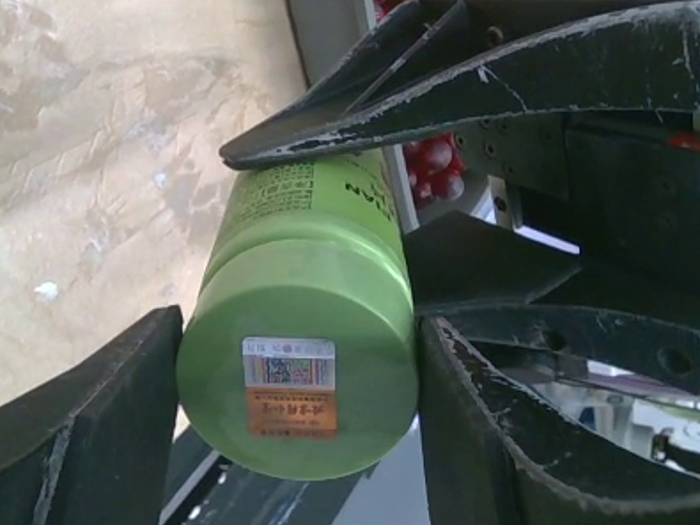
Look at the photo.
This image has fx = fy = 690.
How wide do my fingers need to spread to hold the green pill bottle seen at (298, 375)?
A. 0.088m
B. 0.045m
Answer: B
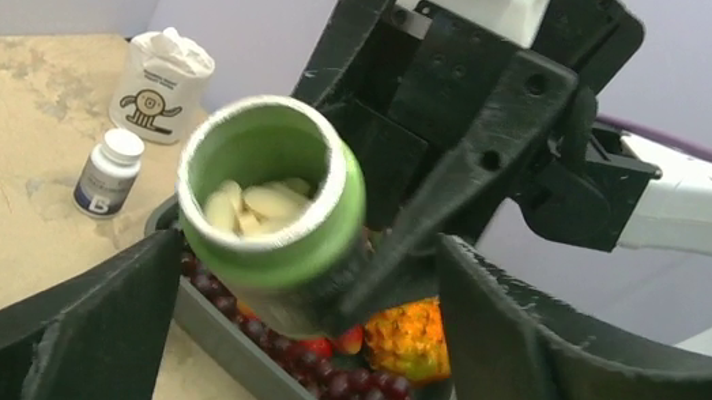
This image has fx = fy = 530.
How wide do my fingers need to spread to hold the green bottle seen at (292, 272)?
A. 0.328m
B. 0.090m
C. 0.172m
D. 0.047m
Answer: D
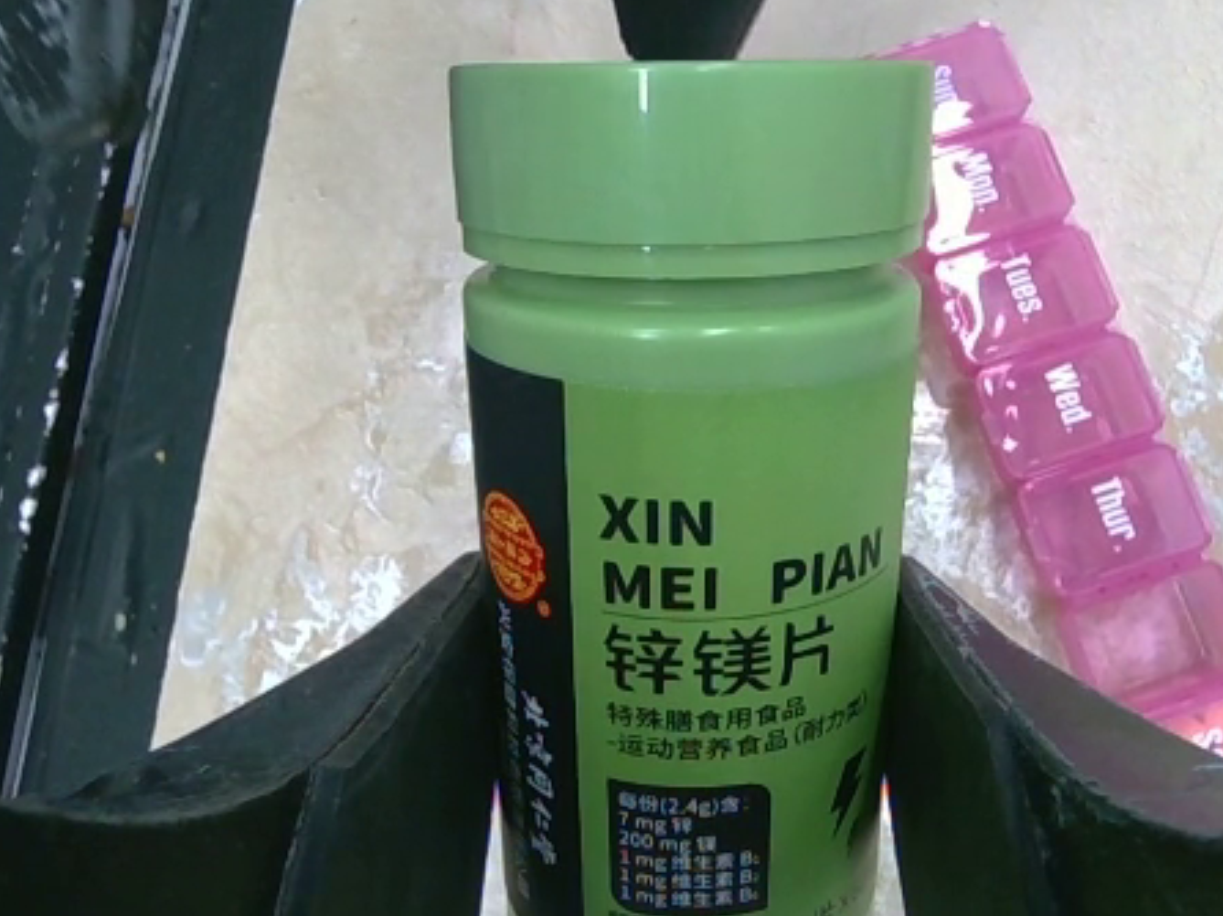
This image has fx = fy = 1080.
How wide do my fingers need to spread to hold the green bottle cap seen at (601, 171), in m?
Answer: 0.017m
